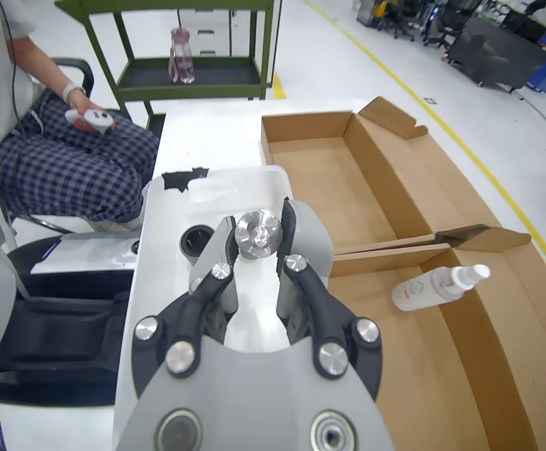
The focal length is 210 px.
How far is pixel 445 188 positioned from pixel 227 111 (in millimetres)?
573

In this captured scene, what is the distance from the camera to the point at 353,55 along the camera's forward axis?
2.422 metres

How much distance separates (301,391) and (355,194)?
0.408m

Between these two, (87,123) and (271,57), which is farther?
(271,57)

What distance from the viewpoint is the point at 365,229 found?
36.7cm

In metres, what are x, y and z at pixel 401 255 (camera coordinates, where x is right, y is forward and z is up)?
(0.193, 0.281, -0.053)

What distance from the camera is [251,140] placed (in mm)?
486

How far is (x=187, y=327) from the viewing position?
6.5cm

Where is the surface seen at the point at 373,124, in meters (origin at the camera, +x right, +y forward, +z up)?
(0.248, 0.456, 0.216)

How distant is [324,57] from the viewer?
2.319 m

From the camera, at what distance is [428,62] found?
257.7 cm

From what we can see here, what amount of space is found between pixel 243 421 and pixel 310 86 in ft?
7.569

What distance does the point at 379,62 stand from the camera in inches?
93.63

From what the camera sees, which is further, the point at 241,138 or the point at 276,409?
the point at 241,138

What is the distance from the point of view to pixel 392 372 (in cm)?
25.6

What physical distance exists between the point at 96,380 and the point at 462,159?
2391 millimetres

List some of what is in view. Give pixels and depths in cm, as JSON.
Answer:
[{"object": "white spray bottle", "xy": [434, 287], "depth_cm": 22.5}]

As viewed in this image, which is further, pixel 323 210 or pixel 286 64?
pixel 286 64
